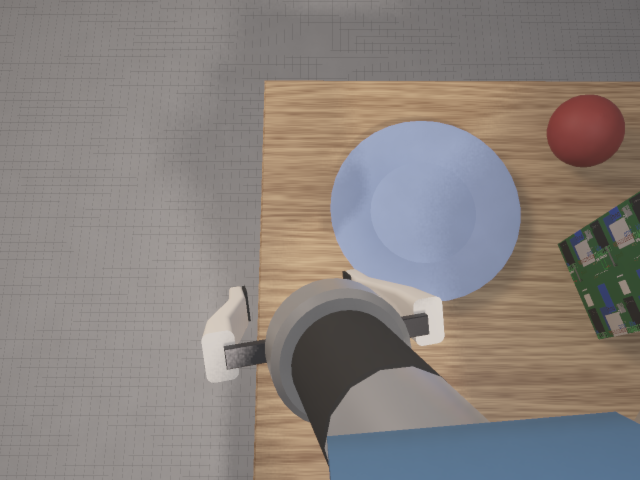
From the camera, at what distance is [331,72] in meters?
1.347

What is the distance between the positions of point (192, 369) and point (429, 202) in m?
0.767

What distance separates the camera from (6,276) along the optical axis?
1228 mm

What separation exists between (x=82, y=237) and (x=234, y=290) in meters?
0.947

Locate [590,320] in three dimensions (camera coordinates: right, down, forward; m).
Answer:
(0.246, 0.073, 0.542)

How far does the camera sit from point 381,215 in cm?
56.4

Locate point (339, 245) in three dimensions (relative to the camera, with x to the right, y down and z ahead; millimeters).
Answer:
(18, 5, 545)

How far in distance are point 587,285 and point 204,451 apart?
84.8cm

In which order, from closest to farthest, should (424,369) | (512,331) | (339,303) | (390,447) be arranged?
(390,447) < (424,369) < (339,303) < (512,331)

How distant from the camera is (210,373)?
0.314 metres

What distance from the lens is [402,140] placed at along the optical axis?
1.886ft

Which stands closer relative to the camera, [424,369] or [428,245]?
[424,369]

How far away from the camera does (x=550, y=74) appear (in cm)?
134.6

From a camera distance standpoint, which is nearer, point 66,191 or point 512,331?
point 512,331

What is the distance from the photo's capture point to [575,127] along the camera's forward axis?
0.528 metres

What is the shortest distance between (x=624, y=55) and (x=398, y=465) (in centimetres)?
147.6

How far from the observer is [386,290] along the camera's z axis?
1.221 ft

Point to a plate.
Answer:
(426, 209)
